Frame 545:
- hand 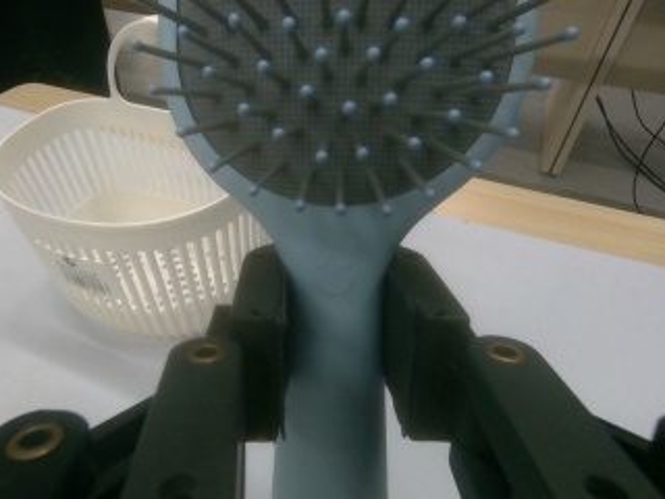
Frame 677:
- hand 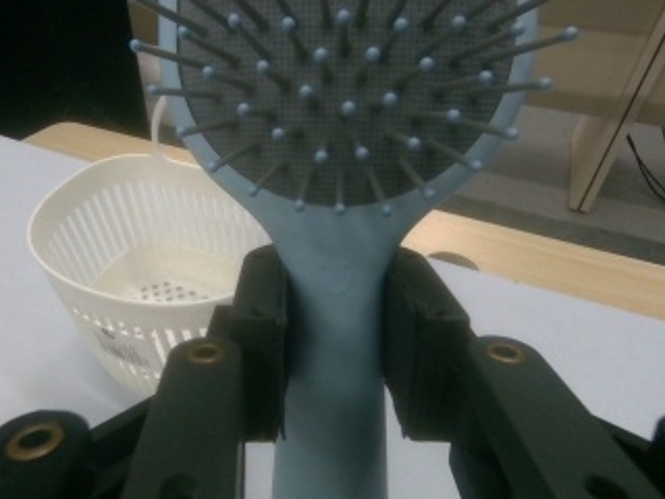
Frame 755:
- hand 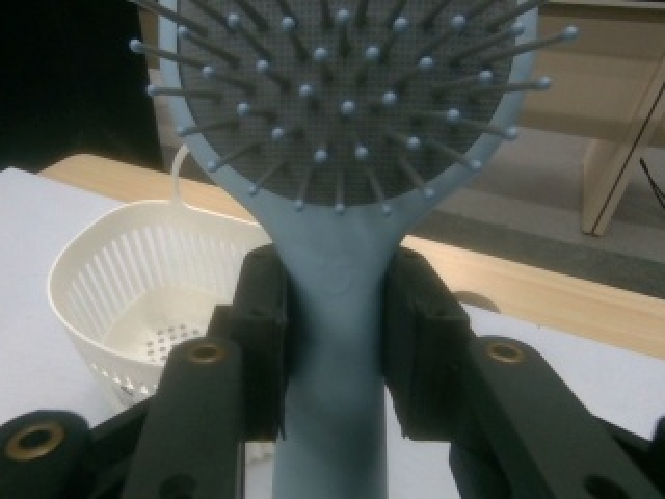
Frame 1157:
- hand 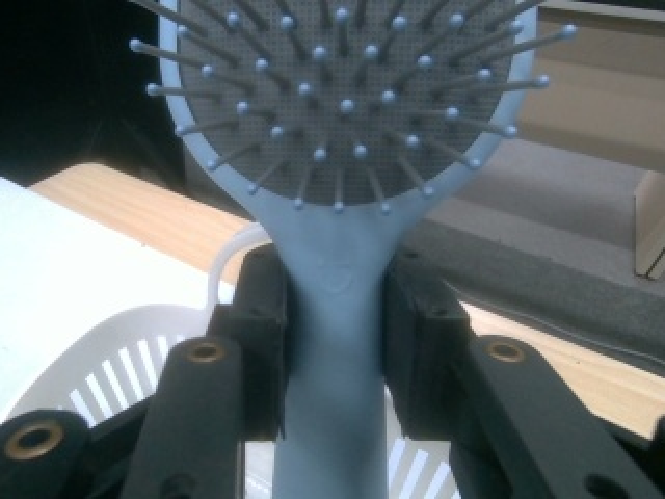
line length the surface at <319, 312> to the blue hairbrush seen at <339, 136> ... 3.4 centimeters
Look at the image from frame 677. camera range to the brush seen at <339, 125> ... 8.0 centimeters
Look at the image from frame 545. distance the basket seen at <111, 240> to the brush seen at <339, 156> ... 16.6 centimeters
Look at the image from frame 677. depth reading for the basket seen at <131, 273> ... 32.1 centimeters
